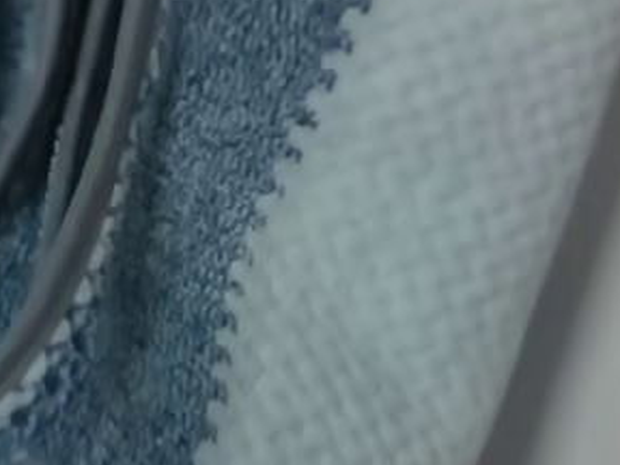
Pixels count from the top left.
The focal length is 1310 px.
Q: Need to know the nearer one: pixel <509, 442> or pixel <429, 356>.
A: Pixel <429, 356>.
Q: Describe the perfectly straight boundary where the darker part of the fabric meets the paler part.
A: That boundary isn't straight; it is jagged, with small tooth-like steps.
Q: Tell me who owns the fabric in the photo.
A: Can't tell from the photo.
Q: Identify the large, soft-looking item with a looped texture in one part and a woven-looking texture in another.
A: It is a piece of fabric, possibly a towel.
Q: distance camera pixel <186, 463>
Roughly is fine.
A: About 254 mm.
Q: Estimate how far from the lens pixel <412, 78> is. Roughly is fine.
A: About 280 mm.
Q: I want to know how far the towel at pixel <205, 181> is from the camera. Roughly is fine.
A: About 276 mm.
